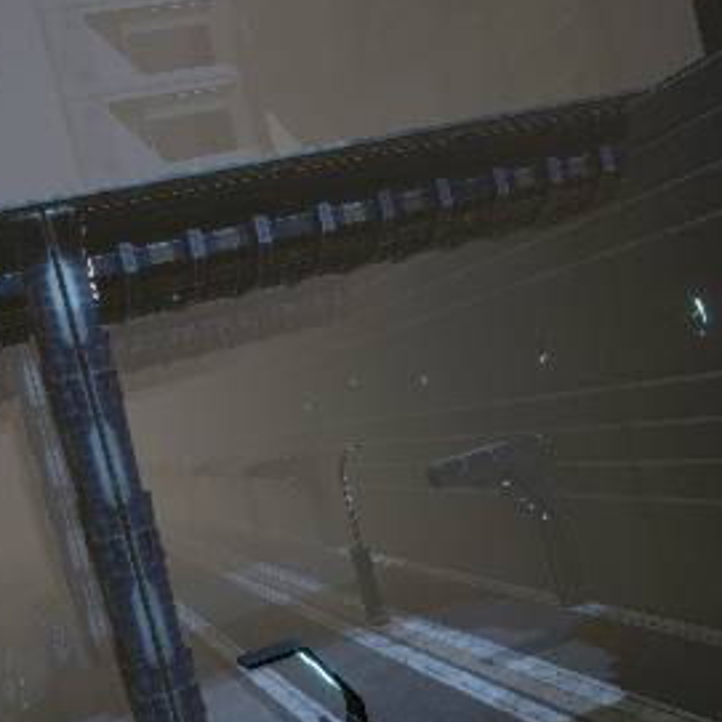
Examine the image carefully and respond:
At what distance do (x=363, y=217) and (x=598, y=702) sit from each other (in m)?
11.1

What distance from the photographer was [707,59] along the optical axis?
1825 cm

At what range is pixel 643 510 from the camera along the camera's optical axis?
22334 millimetres

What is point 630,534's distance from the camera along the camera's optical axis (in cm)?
2315

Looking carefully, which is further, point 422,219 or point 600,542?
point 600,542

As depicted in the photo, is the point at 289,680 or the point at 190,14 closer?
the point at 289,680

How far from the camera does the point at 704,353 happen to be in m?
19.9

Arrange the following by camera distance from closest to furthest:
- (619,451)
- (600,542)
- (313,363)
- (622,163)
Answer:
(622,163)
(619,451)
(600,542)
(313,363)

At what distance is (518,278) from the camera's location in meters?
24.7

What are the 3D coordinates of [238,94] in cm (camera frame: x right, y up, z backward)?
(-939, 1911, -6324)

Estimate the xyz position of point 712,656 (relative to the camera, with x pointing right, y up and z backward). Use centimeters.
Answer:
(736, -646, -1942)

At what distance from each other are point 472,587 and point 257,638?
7411mm

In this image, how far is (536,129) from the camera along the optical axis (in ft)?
67.7

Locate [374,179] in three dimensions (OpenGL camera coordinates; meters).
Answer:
(0.10, 3.50, -17.54)

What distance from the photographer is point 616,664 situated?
786 inches

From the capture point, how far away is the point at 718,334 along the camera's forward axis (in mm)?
19501

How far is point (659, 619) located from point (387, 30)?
3773 centimetres

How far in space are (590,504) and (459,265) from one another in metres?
8.04

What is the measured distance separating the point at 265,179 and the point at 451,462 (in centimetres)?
980

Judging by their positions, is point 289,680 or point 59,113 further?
point 59,113

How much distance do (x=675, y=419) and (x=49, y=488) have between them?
19525 millimetres

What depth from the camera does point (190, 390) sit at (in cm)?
6104

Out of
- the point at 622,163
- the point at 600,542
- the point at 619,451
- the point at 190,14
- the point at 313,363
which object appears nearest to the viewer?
the point at 622,163
